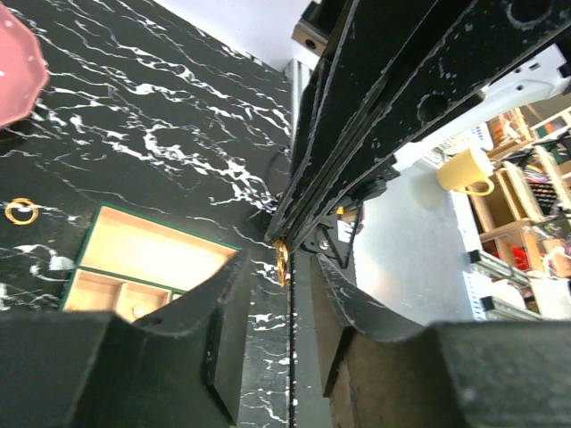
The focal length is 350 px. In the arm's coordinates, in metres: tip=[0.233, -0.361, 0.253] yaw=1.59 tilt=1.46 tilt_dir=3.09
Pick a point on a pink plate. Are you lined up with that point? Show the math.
Pink plate: pixel (24, 76)
Going straight down, the gripper lands at: (134, 353)
Gap right in the picture ≈ -0.172 m
Gap up in the picture ≈ 0.238 m
Picture right, in the arm's axes = (cos(yaw), sin(yaw)) = (cos(1.59), sin(1.59)) = (-0.019, 1.000)
Picture up, in the arm's axes = (-sin(yaw), cos(yaw)) = (-1.000, -0.019)
Move = gap right × picture right + gap up × picture up = -0.172 × (-0.019, 1.000) + 0.238 × (-1.000, -0.019) = (-0.235, -0.177) m
Goal = tip + move = (0.233, -0.361) + (-0.235, -0.177) = (-0.002, -0.538) m
Length of the move = √((-0.235)² + (-0.177)²) = 0.294 m
Lined up (within 0.02 m)? 0.294 ≥ 0.02, so no
